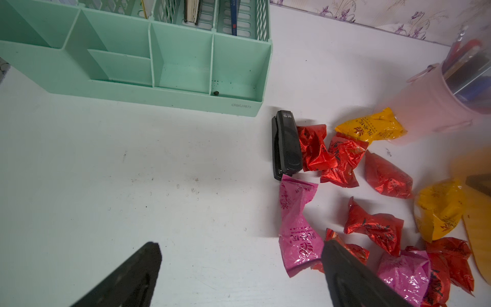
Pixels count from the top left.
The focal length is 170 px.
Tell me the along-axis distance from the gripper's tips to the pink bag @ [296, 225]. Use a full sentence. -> Ignoring sideways offset, the pink bag @ [296, 225] is ahead of the fingertips along the tool axis by 8.4 centimetres.
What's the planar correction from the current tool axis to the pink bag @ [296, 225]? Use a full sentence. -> To center the pink bag @ [296, 225] on the tool axis, the gripper moves 6.3 centimetres to the right and 7.9 centimetres down.
